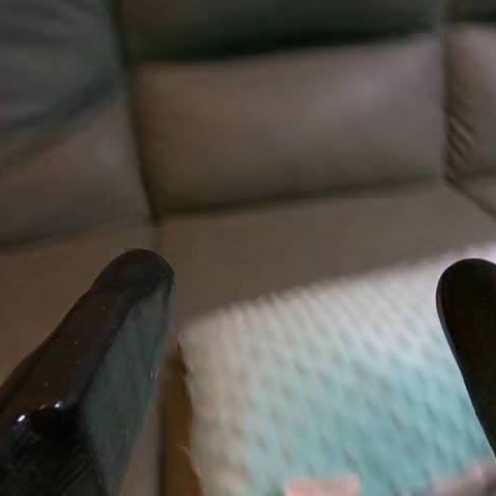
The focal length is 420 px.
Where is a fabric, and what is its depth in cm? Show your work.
Position in the image: (306, 123)
Edges: (143, 139), (441, 108)
Size in the image = √((441 − 143)² + (139 − 108)²) = 300 px
Real size ≈ 58.3 cm
Distance from the camera = focal length × real size / size in the image = 420 × 58.3 / 300 = 81.6 cm
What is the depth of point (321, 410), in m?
0.31
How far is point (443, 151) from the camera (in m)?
0.85
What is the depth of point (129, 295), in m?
0.08
